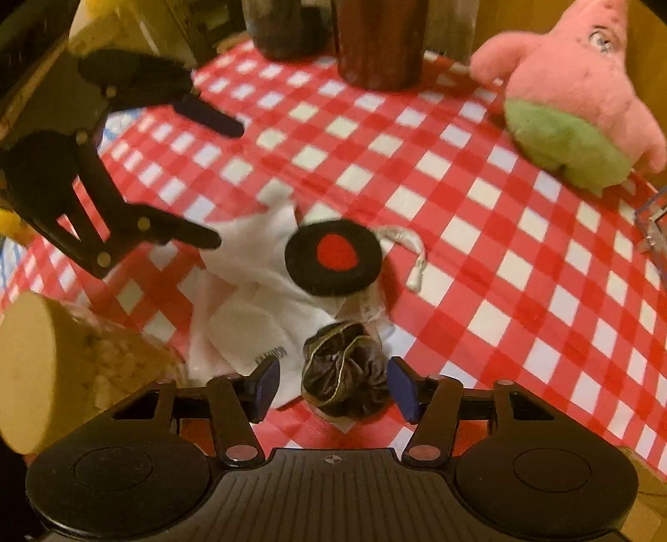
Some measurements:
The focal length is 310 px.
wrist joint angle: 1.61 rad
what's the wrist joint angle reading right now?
the wrist joint angle reads 1.61 rad.
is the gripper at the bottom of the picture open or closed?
it's open, with a clear gap between its two fingers.
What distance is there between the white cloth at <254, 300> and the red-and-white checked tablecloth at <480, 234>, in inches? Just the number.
7.2
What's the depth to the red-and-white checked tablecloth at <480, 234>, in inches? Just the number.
9.1
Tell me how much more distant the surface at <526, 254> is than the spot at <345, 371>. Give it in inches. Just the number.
2.0
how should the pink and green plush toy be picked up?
squeeze it gently around the body, since it's soft and will squash under the fingers.
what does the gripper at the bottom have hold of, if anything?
it doesn't look like it's gripping anything, though a dark crumpled bundle with a pale trim sits by its fingertips.
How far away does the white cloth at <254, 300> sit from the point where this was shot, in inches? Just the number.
8.4
